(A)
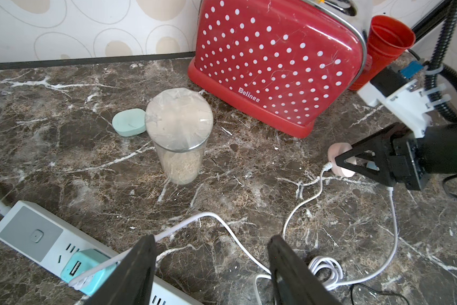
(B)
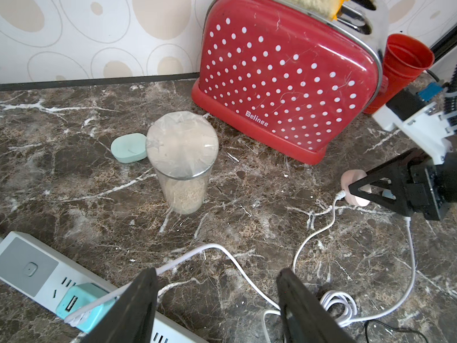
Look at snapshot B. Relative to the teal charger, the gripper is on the right.
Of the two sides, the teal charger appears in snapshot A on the left.
